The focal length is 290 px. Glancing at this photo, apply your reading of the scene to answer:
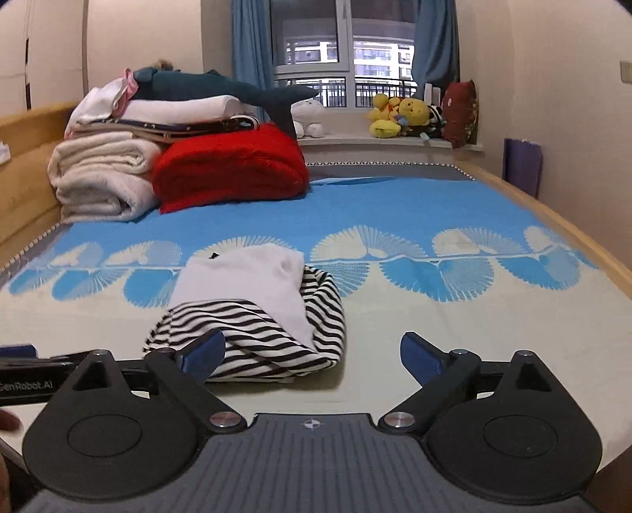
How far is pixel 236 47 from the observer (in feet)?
5.12

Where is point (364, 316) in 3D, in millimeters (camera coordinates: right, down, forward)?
(83, 85, 484)

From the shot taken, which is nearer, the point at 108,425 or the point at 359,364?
the point at 108,425

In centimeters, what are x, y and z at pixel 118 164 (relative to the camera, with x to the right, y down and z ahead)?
(-76.8, -39.4, 92.5)

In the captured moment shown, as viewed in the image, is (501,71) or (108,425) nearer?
(108,425)

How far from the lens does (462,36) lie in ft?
3.94

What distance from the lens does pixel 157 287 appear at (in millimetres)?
588

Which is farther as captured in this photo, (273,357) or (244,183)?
(244,183)

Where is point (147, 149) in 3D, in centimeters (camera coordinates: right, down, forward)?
(-64.1, -44.2, 93.7)

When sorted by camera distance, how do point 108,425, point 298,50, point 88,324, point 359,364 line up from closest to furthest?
point 108,425 → point 359,364 → point 88,324 → point 298,50

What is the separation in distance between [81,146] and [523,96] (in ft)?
7.07

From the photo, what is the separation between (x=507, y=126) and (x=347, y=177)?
0.98m

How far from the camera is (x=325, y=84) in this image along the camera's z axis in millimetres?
1979

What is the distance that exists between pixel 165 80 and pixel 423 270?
1.22 meters

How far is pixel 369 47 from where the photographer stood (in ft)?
5.99

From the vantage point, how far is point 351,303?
51.8 cm

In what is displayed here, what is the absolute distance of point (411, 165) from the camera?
4.560 feet

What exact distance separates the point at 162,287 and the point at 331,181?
0.81m

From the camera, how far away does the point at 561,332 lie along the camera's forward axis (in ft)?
1.26

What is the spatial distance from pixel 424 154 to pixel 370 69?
3.499ft

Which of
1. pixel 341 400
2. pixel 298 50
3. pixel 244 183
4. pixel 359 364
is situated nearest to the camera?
pixel 341 400

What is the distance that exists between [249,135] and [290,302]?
31.18 inches

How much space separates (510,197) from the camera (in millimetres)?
958
